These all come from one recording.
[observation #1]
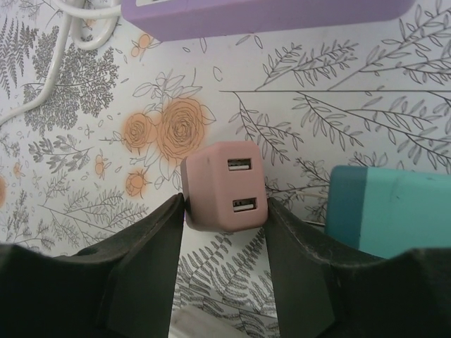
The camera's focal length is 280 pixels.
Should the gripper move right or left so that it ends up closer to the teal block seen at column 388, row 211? right
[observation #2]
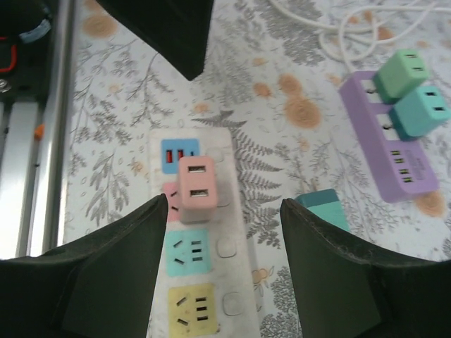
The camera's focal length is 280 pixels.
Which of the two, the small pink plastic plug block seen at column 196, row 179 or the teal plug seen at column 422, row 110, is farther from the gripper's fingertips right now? the teal plug
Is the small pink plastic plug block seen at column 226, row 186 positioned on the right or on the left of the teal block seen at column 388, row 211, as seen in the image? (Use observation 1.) left
